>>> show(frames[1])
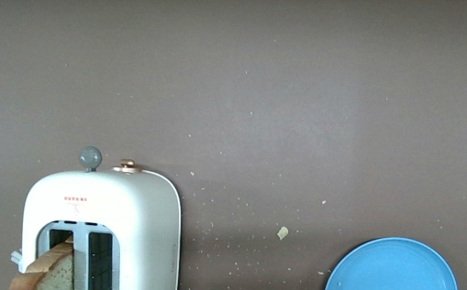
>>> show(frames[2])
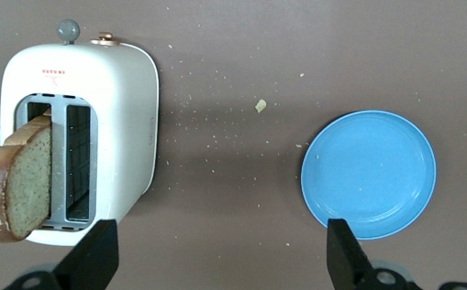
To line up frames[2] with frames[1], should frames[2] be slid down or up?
down
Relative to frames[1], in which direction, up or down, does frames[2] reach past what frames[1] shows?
down
